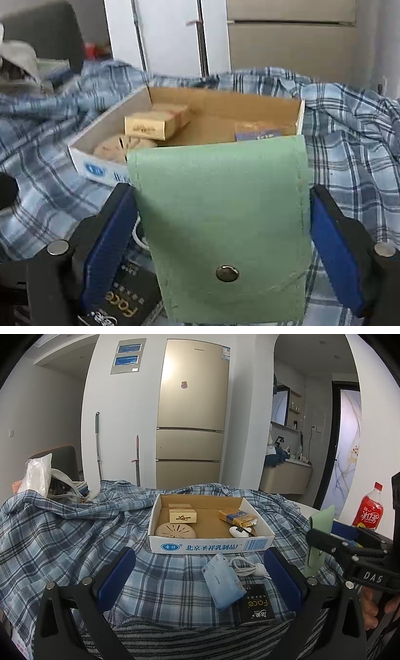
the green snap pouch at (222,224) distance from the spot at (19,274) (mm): 78
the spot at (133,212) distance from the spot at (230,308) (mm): 66
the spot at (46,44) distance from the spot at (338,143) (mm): 961
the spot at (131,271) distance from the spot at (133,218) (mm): 116
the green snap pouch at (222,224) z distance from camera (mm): 120
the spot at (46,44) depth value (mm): 873
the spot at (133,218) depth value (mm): 120
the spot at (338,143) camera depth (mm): 339
